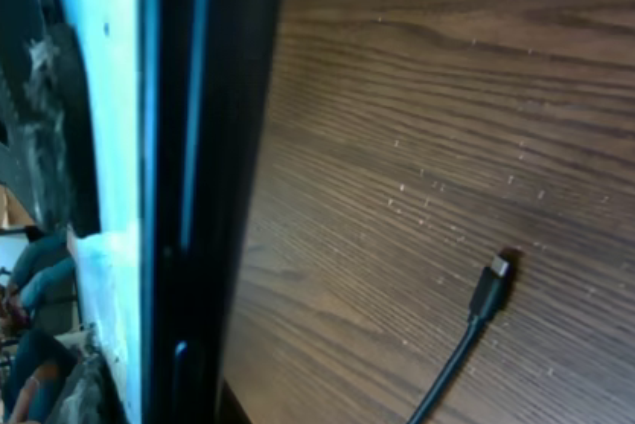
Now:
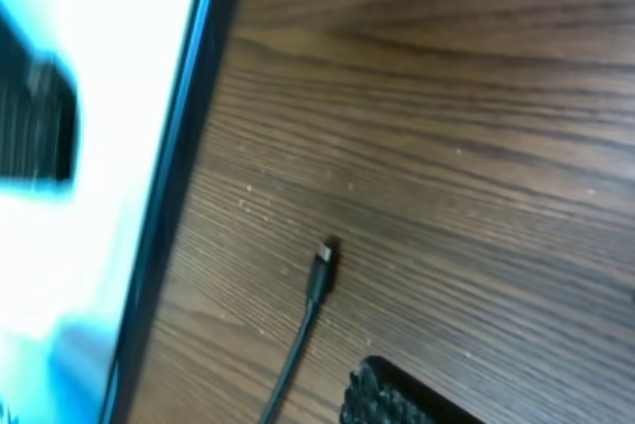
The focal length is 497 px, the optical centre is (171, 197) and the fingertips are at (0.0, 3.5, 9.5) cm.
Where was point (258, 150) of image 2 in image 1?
[417, 147]
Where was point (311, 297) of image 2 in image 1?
[477, 313]
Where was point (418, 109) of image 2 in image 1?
out of view
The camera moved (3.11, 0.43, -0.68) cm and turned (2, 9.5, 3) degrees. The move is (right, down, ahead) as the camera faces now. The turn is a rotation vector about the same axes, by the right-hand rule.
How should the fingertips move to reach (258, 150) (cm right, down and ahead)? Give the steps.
In image 1: (417, 147)
Lens distortion: small
With the camera's turn undone = (417, 147) rotated by (-2, -9.5, -3) degrees = (319, 157)
Parallax in x = 319 − 258 = 61 px
Pixels from centre = 319 − 171 = 148 px
Depth = (focal length × move right − pixels from centre × move ahead) / parallax = (497 × 3.11 − 148 × (-0.68)) / 61 = (1545.67 − (-100.64)) / 61 = 1646.31 / 61 = 27.0 cm
Right of the camera = (x − centre x) × depth / focal length = (258 − 171) × 27.0 / 497 = 4.7 cm
Down from the camera = (y − centre y) × depth / focal length = (150 − 197) × 27.0 / 497 = -2.6 cm
Offset = (right, down, depth) − fingertips = (4.7, -2.6, 27.0) − (0.0, 3.5, 9.5) = (4.7, -6.1, 17.5) cm
Is that point where the fingertips would close? no
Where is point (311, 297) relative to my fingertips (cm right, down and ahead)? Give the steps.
In image 1: (477, 313)
Lens distortion: small
With the camera's turn undone = (477, 313) rotated by (-2, -9.5, -3) degrees = (380, 308)
Parallax in x = 380 − 311 = 69 px
Pixels from centre = 380 − 171 = 209 px
Depth = (focal length × move right − pixels from centre × move ahead) / parallax = (497 × 3.11 − 209 × (-0.68)) / 69 = (1545.67 − (-142.12)) / 69 = 1687.79 / 69 = 24.5 cm
Right of the camera = (x − centre x) × depth / focal length = (311 − 171) × 24.5 / 497 = 6.9 cm
Down from the camera = (y − centre y) × depth / focal length = (297 − 197) × 24.5 / 497 = 4.9 cm
Offset = (right, down, depth) − fingertips = (6.9, 4.9, 24.5) − (0.0, 3.5, 9.5) = (6.9, 1.4, 15.0) cm
Is that point where the fingertips would close? no
